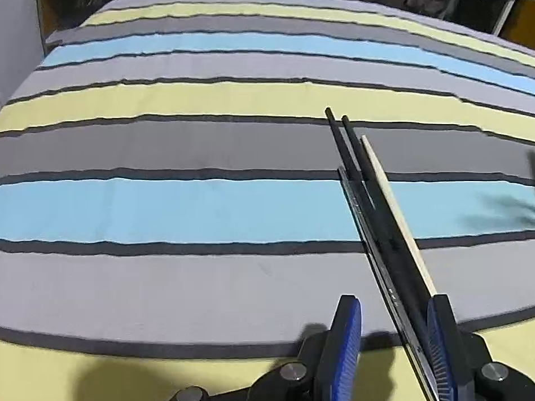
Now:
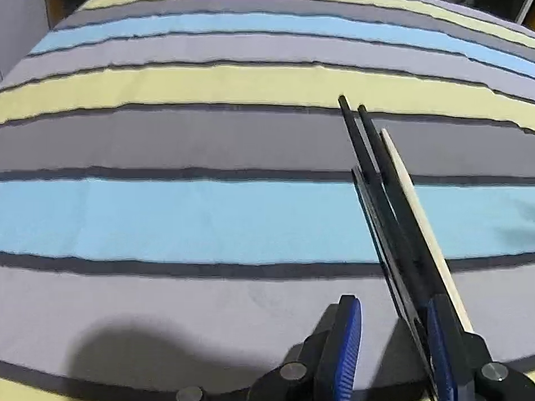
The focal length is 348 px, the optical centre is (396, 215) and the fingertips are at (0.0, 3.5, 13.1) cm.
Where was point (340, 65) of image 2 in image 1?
[325, 81]
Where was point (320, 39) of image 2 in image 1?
[308, 57]
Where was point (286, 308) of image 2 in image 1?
[288, 276]
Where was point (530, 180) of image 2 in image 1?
[490, 176]
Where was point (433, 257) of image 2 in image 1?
[406, 240]
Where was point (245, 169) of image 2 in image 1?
[250, 170]
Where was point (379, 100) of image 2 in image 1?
[360, 111]
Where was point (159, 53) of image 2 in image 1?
[166, 70]
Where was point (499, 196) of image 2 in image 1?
[463, 190]
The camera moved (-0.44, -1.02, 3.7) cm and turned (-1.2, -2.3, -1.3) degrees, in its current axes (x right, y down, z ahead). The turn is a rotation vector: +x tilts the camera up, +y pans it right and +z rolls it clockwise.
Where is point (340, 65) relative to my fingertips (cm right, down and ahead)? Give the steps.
In image 1: (325, 81)
Lens distortion: too large to triangulate
Depth ≈ 22.9 cm
Right of the camera ≈ -4.1 cm
Down from the camera ≈ -10.7 cm
Offset = (right, down, depth) - fingertips = (-4.1, -10.7, 22.9) - (0.0, 3.5, 13.1) = (-4.1, -14.2, 9.8) cm
Would the fingertips close on that exact spot? no
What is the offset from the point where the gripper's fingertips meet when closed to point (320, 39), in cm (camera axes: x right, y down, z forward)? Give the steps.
In image 1: (308, 57)
Lens distortion: too large to triangulate
Depth ≈ 24.8 cm
Right of the camera ≈ -6.1 cm
Down from the camera ≈ -14.1 cm
Offset = (right, down, depth) - fingertips = (-6.1, -14.1, 24.8) - (0.0, 3.5, 13.1) = (-6.1, -17.6, 11.7) cm
Would the fingertips close on that exact spot? no
